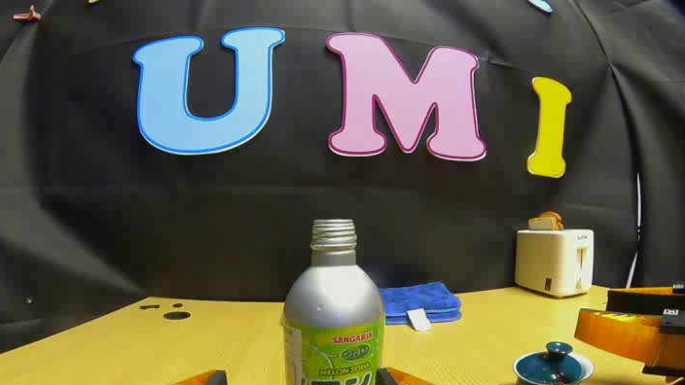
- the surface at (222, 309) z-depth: 21.3 inches
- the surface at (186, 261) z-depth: 22.0 inches
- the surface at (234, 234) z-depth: 22.6 inches
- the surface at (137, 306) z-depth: 20.0 inches
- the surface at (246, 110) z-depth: 21.5 inches
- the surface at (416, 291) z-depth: 24.5 inches
